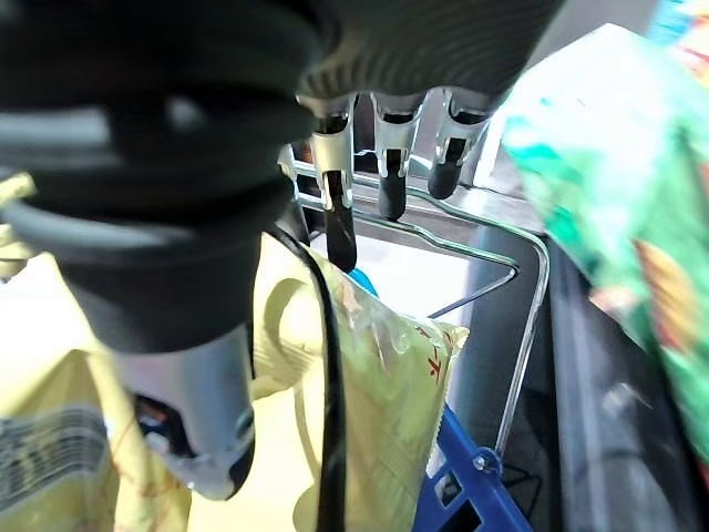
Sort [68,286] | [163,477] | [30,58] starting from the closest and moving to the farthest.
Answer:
[30,58] → [68,286] → [163,477]

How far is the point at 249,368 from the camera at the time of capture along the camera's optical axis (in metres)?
0.093

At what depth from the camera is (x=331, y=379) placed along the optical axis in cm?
12.2

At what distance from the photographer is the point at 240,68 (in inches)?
1.79

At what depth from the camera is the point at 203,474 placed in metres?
0.092

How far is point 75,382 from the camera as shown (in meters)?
0.112

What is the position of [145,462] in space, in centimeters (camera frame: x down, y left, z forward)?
(6.0, 6.4, 11.6)

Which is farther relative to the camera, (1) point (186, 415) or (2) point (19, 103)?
(1) point (186, 415)

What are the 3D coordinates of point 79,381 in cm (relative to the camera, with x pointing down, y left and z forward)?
(3.2, 8.3, 11.3)

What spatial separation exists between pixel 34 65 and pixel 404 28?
54 millimetres

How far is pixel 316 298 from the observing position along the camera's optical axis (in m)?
0.134

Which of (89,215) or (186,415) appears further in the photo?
(186,415)

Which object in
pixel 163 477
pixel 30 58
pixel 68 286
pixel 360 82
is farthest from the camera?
pixel 163 477

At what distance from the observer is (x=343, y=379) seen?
0.126m

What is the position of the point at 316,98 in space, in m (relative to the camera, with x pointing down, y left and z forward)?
(-0.051, 0.006, 0.097)

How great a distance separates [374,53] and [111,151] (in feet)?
0.172

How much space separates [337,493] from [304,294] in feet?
0.222

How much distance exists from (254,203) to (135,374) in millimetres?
43

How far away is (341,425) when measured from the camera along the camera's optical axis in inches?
4.43

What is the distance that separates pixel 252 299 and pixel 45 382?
8.4 centimetres

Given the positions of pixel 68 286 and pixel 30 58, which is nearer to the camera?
pixel 30 58

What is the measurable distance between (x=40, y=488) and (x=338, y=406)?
9.5cm

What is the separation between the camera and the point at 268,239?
0.451ft
